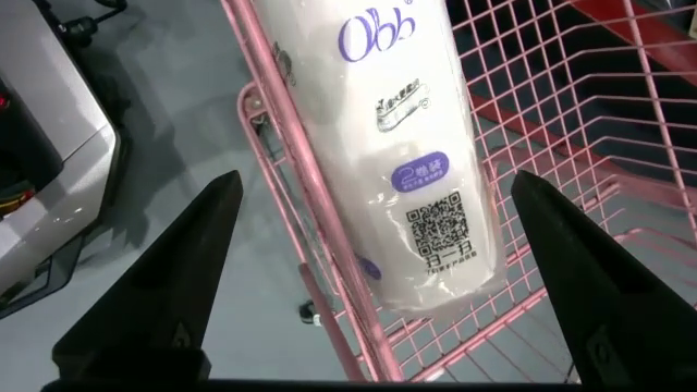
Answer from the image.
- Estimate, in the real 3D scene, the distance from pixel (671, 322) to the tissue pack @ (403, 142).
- 9.9 cm
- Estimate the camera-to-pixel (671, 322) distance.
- 6.8 cm
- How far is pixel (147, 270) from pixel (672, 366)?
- 10.5 cm
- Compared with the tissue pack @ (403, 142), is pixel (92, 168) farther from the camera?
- Yes
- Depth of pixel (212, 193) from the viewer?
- 10.8 cm
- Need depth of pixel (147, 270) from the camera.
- 8.2 cm
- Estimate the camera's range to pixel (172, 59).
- 80.5 cm
